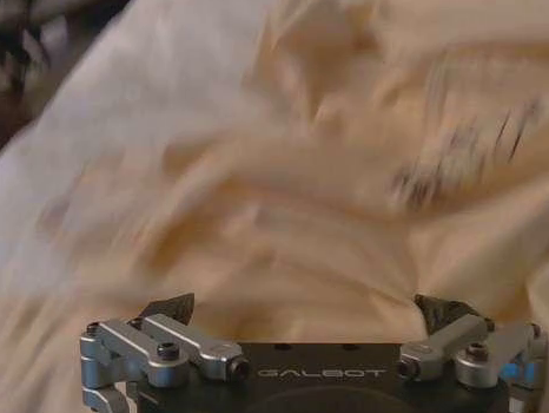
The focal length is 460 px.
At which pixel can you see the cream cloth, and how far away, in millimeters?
(383, 146), 291 millimeters

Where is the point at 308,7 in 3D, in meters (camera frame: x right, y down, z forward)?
(0.025, -0.149, 0.341)

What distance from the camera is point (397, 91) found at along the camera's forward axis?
0.32 m

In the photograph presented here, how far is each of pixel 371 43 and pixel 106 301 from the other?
0.27m

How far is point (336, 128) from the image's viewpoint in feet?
1.04

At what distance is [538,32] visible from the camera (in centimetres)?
23.0

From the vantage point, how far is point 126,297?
30.7 centimetres

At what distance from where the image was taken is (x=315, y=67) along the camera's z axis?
350 millimetres

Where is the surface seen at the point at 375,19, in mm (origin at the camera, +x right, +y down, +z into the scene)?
(79, -147, 356)

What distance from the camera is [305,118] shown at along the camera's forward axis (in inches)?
13.77

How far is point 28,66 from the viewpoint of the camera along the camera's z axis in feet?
10.69

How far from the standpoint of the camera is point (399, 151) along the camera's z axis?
28.2cm
